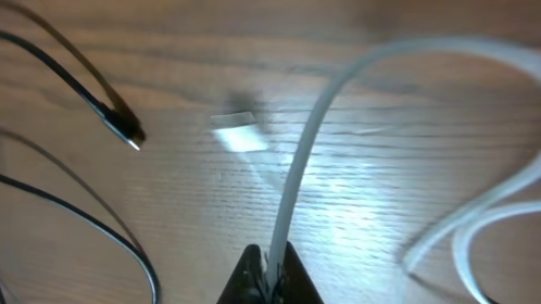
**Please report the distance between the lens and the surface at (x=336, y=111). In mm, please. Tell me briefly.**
Maybe 163 millimetres.

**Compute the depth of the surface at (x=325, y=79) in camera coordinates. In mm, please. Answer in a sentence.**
Its depth is about 158 millimetres.

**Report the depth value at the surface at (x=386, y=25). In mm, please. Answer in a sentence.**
I'd estimate 141 millimetres.

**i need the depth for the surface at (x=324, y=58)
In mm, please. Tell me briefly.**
Depth: 153 millimetres.

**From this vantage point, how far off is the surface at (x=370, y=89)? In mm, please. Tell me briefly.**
Somewhere near 154 millimetres.

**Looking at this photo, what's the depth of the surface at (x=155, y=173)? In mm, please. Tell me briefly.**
About 210 millimetres.

